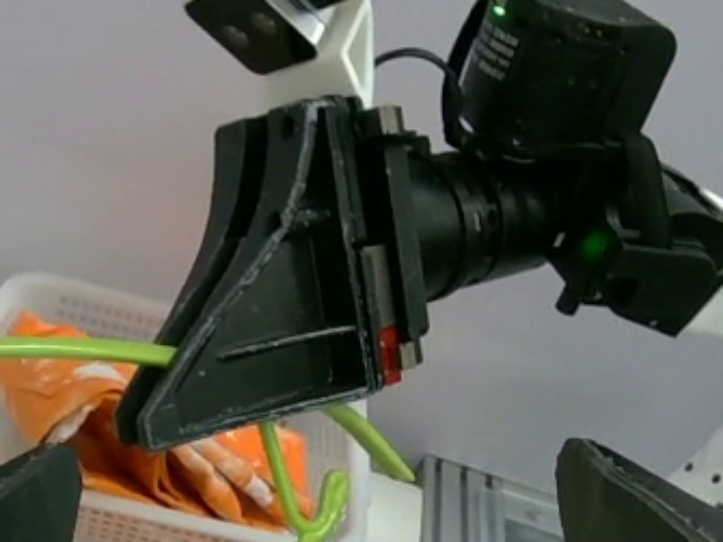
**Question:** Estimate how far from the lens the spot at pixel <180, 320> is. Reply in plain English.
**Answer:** The spot at pixel <180, 320> sits about 280 mm away.

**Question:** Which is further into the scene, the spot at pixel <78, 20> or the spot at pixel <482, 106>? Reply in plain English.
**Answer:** It would be the spot at pixel <78, 20>.

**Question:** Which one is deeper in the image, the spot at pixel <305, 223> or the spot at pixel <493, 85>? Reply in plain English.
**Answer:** The spot at pixel <493, 85> is more distant.

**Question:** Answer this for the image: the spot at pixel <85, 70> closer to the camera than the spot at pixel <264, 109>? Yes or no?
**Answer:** no

